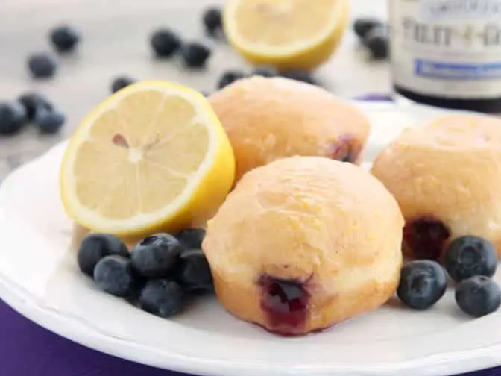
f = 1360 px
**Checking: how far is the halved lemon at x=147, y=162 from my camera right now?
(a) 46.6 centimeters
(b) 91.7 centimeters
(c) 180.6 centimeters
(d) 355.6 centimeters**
a

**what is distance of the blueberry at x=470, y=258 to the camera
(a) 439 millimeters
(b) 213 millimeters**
a

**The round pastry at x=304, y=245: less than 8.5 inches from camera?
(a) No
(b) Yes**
a

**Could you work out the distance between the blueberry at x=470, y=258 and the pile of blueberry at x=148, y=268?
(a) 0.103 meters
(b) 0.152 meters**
a

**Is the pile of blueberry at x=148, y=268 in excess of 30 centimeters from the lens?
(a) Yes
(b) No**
a

